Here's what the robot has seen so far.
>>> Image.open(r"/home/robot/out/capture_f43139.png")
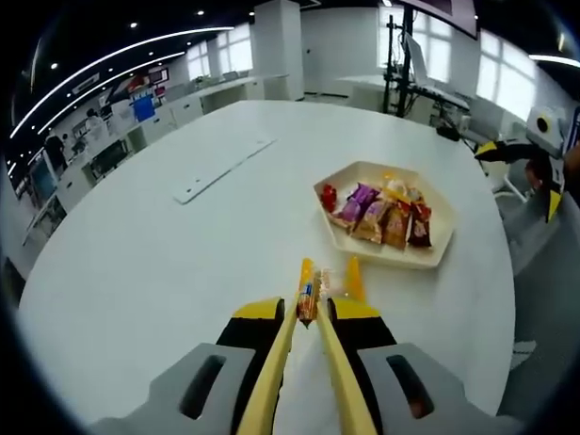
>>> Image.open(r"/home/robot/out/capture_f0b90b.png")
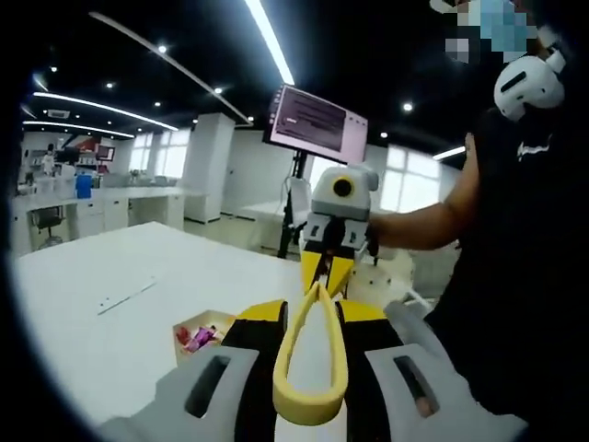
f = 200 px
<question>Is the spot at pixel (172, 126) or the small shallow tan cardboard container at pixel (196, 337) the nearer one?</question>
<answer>the small shallow tan cardboard container at pixel (196, 337)</answer>
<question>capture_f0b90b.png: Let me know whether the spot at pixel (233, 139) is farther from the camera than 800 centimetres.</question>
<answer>no</answer>
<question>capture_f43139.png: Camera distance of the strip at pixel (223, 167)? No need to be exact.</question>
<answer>42 centimetres</answer>
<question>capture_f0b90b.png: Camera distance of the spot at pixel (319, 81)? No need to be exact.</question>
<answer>257 centimetres</answer>
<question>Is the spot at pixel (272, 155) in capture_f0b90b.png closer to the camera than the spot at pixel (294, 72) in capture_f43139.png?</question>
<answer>no</answer>
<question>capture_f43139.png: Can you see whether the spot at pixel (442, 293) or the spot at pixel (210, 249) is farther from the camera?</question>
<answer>the spot at pixel (210, 249)</answer>
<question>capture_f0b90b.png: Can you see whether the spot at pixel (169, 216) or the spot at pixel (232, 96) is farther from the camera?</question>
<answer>the spot at pixel (232, 96)</answer>
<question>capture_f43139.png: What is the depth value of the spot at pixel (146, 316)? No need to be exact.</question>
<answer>18 centimetres</answer>
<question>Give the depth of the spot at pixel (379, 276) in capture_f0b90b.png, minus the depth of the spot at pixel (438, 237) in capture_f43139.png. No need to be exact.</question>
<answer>240 centimetres</answer>
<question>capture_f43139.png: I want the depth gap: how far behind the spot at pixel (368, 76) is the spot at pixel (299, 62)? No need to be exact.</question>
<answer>115 centimetres</answer>
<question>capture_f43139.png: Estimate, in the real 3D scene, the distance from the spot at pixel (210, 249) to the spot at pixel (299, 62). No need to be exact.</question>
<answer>460 centimetres</answer>
